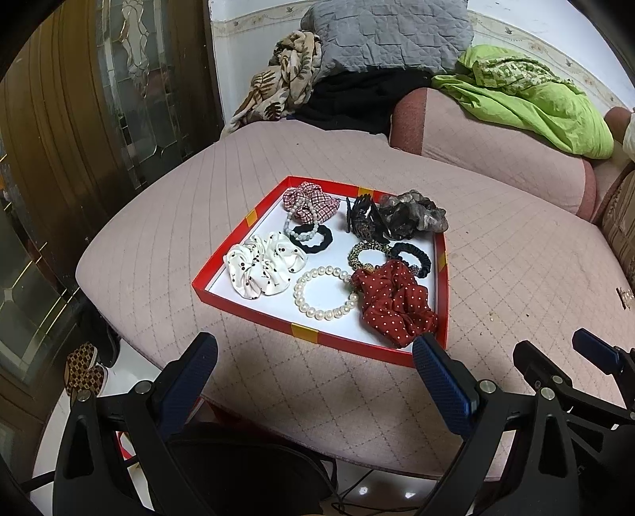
Prompt: Who is nearer to the camera, the point at <174, 370> or the point at <233, 111>? Reply in plain English.
Response: It's the point at <174, 370>.

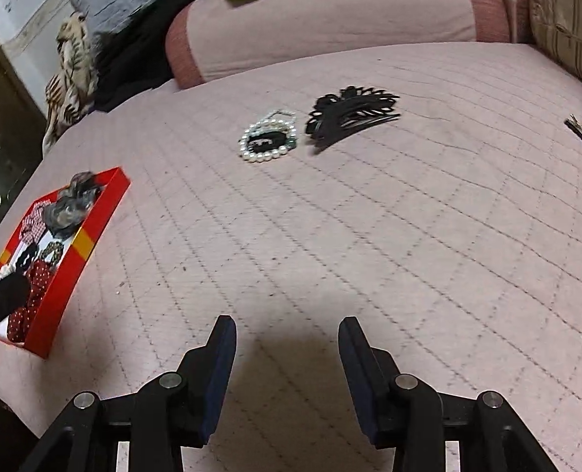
Prompt: Who is nearer to the camera, the point at <415, 273> or the point at <237, 103>? Reply in plain English.
Response: It's the point at <415, 273>.

